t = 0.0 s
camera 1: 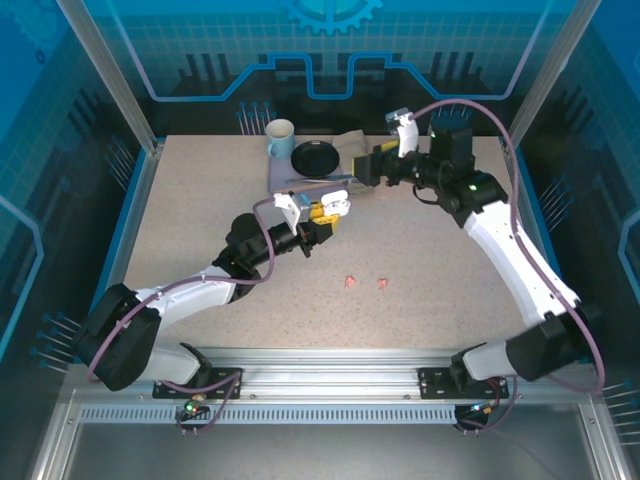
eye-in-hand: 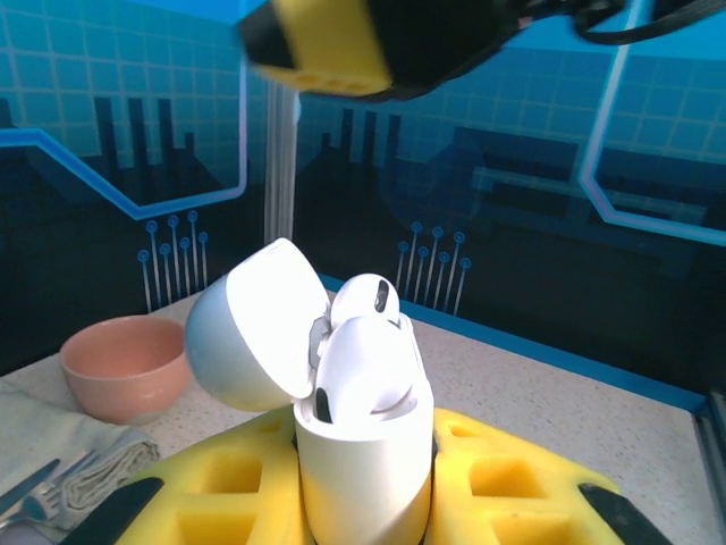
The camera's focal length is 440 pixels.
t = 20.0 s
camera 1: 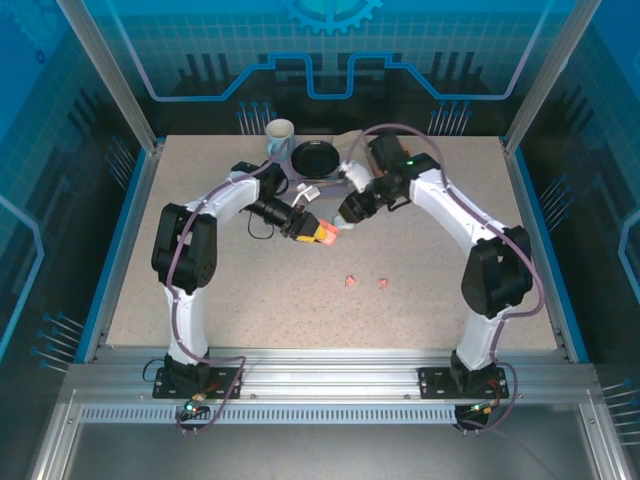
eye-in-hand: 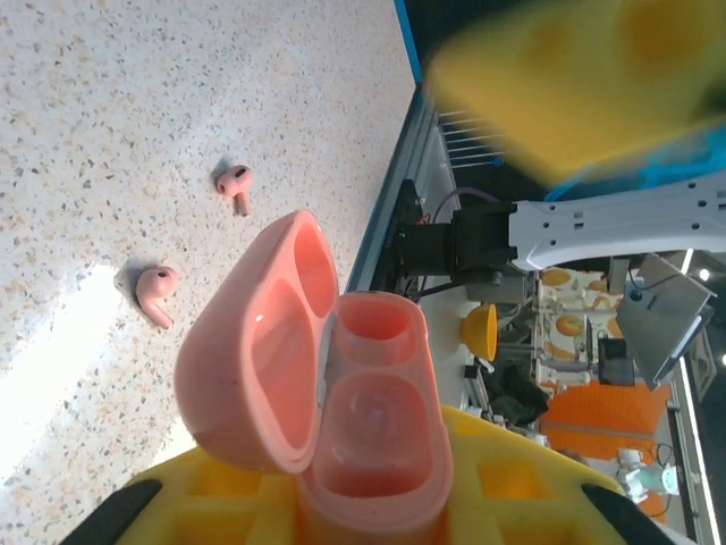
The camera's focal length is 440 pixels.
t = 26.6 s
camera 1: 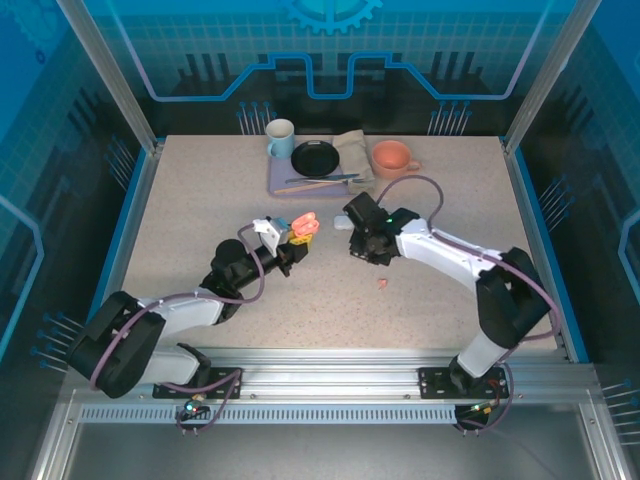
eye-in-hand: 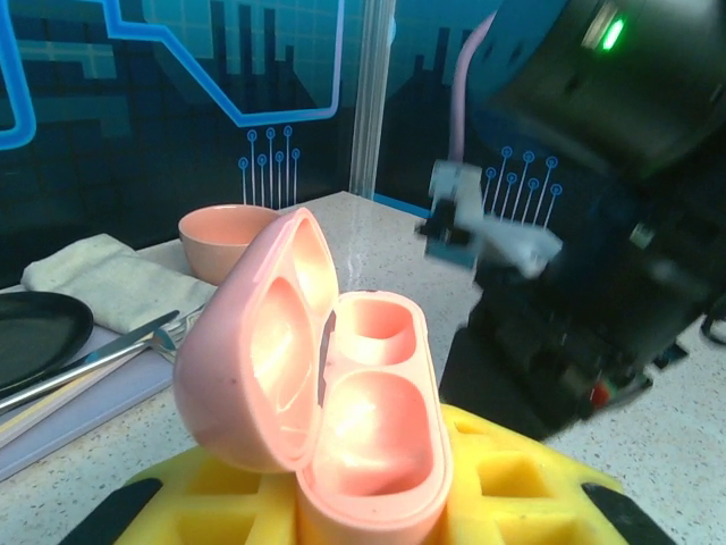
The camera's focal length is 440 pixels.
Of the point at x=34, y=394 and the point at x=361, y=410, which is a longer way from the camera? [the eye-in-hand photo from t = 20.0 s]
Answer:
the point at x=34, y=394
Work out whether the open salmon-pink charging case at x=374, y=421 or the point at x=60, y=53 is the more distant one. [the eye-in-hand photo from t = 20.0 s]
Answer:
the point at x=60, y=53
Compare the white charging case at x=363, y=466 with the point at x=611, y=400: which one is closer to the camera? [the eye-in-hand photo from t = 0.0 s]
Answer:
the white charging case at x=363, y=466
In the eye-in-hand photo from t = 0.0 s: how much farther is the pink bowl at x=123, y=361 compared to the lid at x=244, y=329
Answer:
~419 millimeters
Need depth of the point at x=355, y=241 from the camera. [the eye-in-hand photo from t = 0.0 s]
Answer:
~798 millimeters
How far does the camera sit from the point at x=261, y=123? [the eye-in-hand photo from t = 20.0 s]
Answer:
~304 millimeters
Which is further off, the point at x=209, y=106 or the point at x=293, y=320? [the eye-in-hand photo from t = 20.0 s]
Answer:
the point at x=209, y=106
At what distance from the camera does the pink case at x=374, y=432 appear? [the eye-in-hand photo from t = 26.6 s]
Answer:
~68 millimeters
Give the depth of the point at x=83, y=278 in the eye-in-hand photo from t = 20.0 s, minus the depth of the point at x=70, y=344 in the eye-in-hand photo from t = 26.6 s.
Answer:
-179 millimeters
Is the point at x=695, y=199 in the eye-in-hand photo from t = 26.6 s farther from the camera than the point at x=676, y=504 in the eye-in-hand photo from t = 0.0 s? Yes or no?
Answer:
no
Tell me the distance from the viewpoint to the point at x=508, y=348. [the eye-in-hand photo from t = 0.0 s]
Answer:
~670 millimeters
